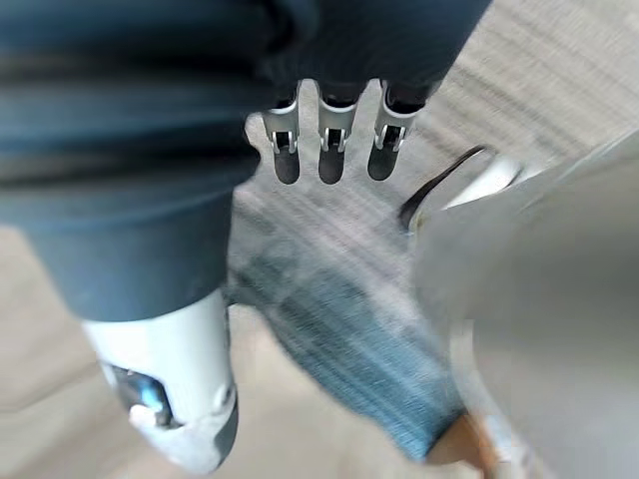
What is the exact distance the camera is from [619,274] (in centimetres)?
11.1

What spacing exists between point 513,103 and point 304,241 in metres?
0.435

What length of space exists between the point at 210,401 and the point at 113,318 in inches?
1.29

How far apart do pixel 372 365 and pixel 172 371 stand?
56.2cm

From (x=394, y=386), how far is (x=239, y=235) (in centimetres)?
42.0

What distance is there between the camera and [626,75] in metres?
0.483

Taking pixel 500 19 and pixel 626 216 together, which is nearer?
pixel 626 216

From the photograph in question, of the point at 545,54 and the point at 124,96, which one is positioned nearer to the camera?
the point at 124,96

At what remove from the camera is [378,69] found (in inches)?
2.83

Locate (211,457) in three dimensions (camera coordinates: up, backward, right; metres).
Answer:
(-0.058, -0.085, -0.028)

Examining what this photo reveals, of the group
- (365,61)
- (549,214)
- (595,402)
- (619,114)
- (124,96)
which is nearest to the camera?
(124,96)

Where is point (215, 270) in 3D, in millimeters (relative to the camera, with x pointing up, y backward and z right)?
(-5, -70, -22)

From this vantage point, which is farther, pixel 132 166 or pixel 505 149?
pixel 505 149

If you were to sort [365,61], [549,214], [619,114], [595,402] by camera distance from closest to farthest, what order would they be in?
[365,61] < [595,402] < [549,214] < [619,114]

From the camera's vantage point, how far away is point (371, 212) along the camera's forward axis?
1.850 feet

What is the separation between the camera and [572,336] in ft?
0.388

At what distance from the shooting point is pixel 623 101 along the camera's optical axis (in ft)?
1.584

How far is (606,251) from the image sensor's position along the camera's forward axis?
11.8cm

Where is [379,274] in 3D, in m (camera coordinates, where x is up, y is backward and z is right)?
(-0.045, -0.568, 0.129)

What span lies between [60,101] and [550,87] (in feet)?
2.246

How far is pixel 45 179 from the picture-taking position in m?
0.046

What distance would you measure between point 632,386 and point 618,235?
0.185 ft

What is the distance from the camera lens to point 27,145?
0.145ft
